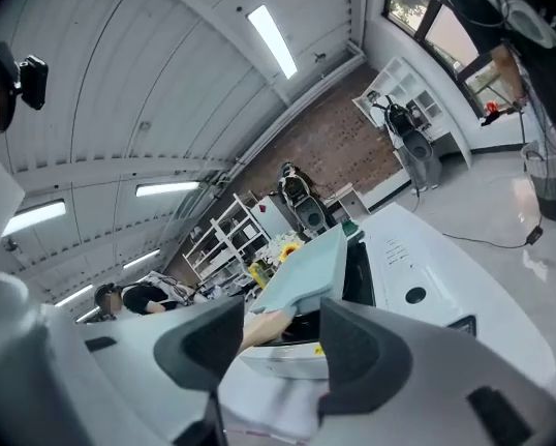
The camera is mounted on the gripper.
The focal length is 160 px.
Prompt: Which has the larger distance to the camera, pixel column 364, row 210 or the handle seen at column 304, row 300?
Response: pixel column 364, row 210

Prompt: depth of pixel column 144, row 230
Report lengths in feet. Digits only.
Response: 10.3

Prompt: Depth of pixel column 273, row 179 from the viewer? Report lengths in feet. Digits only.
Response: 11.6

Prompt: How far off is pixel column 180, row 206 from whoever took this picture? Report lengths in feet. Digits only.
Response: 12.0

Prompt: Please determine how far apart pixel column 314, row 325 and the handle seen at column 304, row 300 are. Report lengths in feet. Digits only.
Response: 0.2

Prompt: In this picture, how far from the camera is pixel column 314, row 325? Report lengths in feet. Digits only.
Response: 0.7

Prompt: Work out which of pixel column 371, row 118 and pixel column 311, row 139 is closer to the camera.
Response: pixel column 371, row 118

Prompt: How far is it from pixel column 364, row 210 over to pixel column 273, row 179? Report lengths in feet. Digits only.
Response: 6.8

